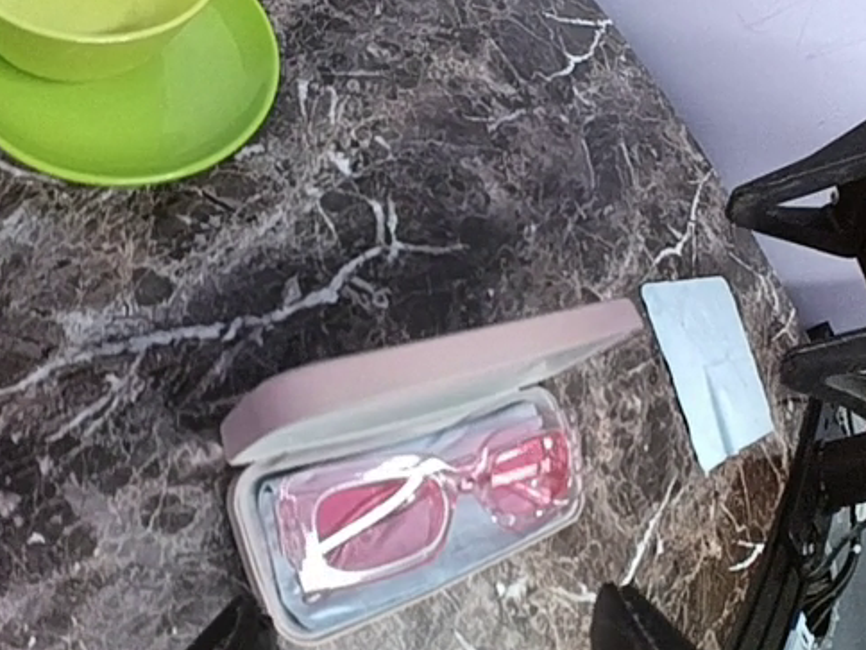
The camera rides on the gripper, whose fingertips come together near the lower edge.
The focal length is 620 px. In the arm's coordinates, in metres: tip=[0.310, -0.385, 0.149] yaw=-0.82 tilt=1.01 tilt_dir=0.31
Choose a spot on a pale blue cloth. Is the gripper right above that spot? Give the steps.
Pale blue cloth: pixel (695, 316)
Spot straight below the gripper: (223, 589)
Offset right in the picture ≈ 0.320 m
Offset up in the picture ≈ 0.179 m
Picture right, in the arm's axes = (cos(yaw), sin(yaw)) = (cos(-0.82), sin(-0.82)) = (0.682, -0.731)
Picture up, in the arm's axes = (-sin(yaw), cos(yaw)) = (0.731, 0.682)
Move = offset right · picture right + offset up · picture up = 0.320 · (0.682, -0.731) + 0.179 · (0.731, 0.682) = (0.349, -0.112) m
New position = tip + move = (0.310, -0.385) + (0.349, -0.112) = (0.659, -0.497) m
Distance to move = √(0.349² + (-0.112)²) = 0.367 m
Lined up (within 0.02 m)? 0.367 ≥ 0.02, so no
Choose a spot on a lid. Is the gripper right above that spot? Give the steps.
Lid: pixel (328, 401)
Spot straight below the gripper: (223, 589)
Offset right in the picture ≈ 0.002 m
Offset up in the picture ≈ 0.052 m
Picture right, in the arm's axes = (cos(yaw), sin(yaw)) = (cos(-0.82), sin(-0.82)) = (0.682, -0.731)
Picture up, in the arm's axes = (-sin(yaw), cos(yaw)) = (0.731, 0.682)
Move = offset right · picture right + offset up · picture up = 0.002 · (0.682, -0.731) + 0.052 · (0.731, 0.682) = (0.039, 0.034) m
New position = tip + move = (0.310, -0.385) + (0.039, 0.034) = (0.349, -0.351) m
Distance to move = √(0.039² + 0.034²) = 0.052 m
Lined up (within 0.02 m)? 0.052 ≥ 0.02, so no
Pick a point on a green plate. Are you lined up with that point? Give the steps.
Green plate: pixel (161, 122)
Spot straight below the gripper: (223, 589)
Offset right in the picture ≈ -0.054 m
Offset up in the picture ≈ 0.179 m
Picture right, in the arm's axes = (cos(yaw), sin(yaw)) = (cos(-0.82), sin(-0.82)) = (0.682, -0.731)
Picture up, in the arm's axes = (-sin(yaw), cos(yaw)) = (0.731, 0.682)
Move = offset right · picture right + offset up · picture up = -0.054 · (0.682, -0.731) + 0.179 · (0.731, 0.682) = (0.094, 0.162) m
New position = tip + move = (0.310, -0.385) + (0.094, 0.162) = (0.404, -0.223) m
Distance to move = √(0.094² + 0.162²) = 0.187 m
Lined up (within 0.02 m)? 0.187 ≥ 0.02, so no
